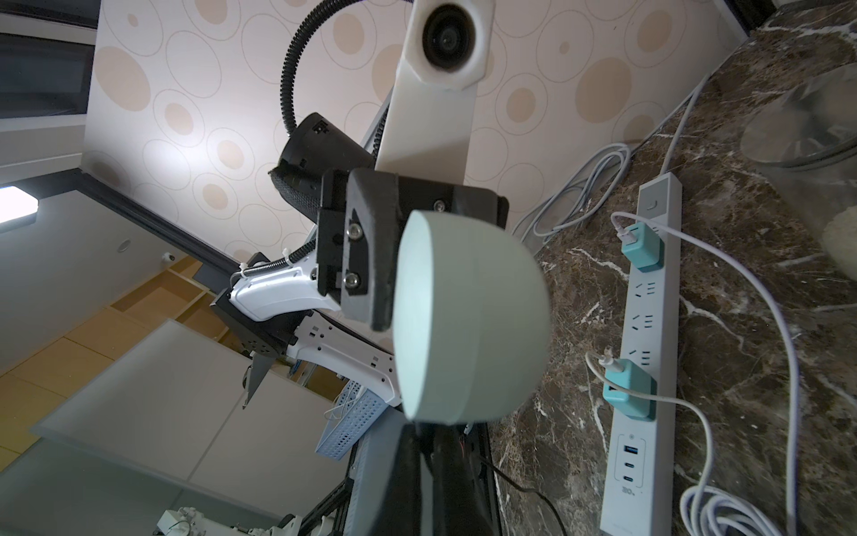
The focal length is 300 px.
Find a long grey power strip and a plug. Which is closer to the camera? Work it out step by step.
Long grey power strip: pixel (638, 483), depth ≈ 27.1 cm
Plug: pixel (644, 252), depth ≈ 35.0 cm
Compare the depths: 27.1 < 35.0
Answer: long grey power strip
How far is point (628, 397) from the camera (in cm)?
27.5
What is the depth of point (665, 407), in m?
0.294
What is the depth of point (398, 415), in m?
0.803
